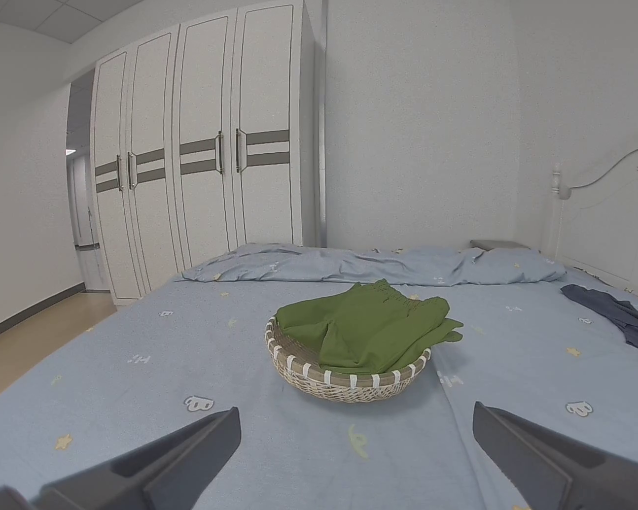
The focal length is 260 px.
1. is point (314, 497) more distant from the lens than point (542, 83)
No.
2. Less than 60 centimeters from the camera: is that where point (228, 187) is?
No.
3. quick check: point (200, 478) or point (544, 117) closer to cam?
Point (200, 478).
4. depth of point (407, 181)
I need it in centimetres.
179.3 centimeters.
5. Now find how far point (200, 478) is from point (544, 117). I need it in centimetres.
219.9 centimeters.
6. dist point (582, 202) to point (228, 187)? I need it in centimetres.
197.1 centimeters.
